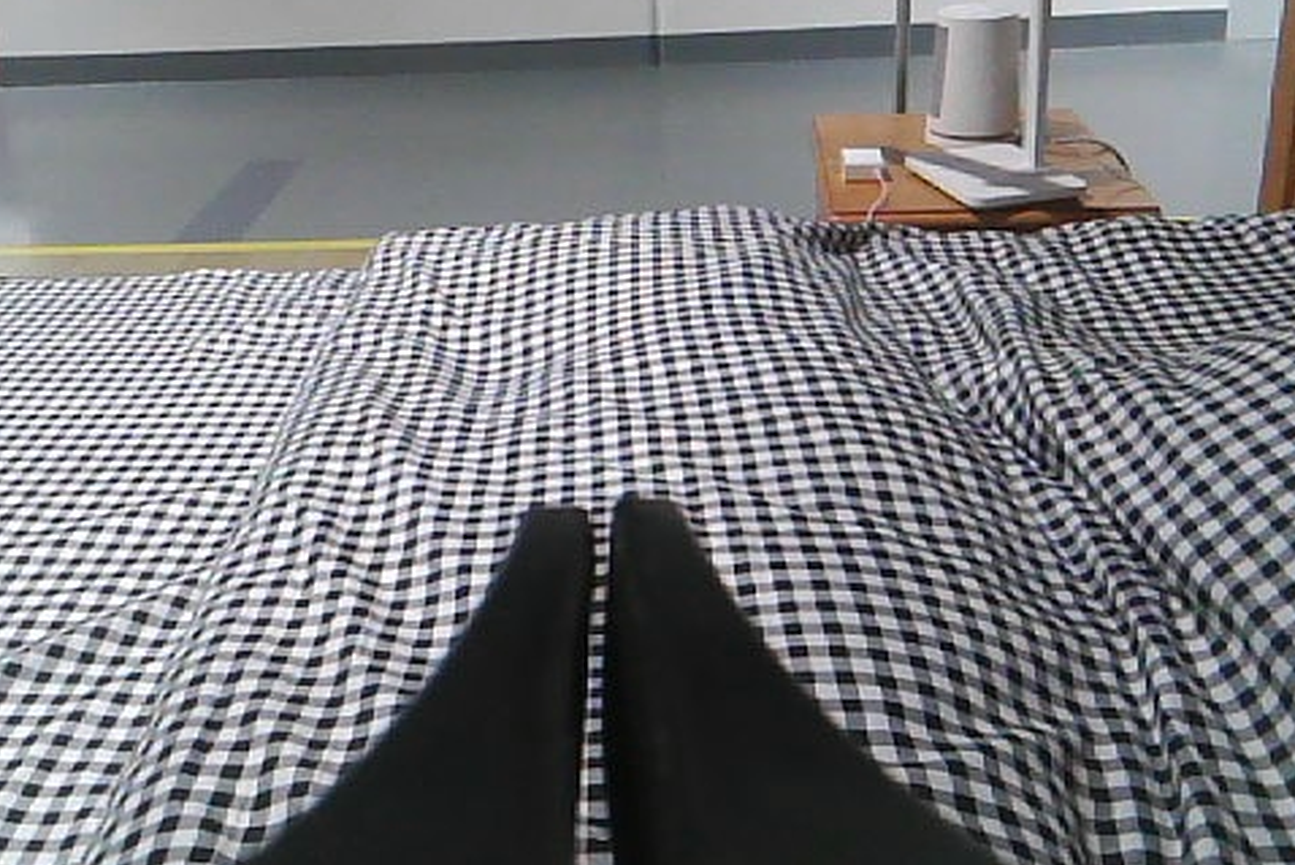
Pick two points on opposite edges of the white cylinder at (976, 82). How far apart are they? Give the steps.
Real span ~ 18.5 cm
Opposite edges: (974, 140), (979, 7)
Span in pixels = sqrt((979 - 974)**2 + (140 - 7)**2) = 133 px
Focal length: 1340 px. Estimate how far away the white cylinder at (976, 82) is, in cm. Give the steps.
Distance = focal length * real span / span in pixels = 1340 * 18.5 / 133 = 186.4 cm
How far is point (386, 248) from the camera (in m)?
1.458
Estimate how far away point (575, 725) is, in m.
0.081
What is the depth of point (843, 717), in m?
0.659
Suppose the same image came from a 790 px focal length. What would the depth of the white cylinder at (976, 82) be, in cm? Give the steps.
Distance = focal length * real span / span in pixels = 790 * 18.5 / 133 = 109.9 cm
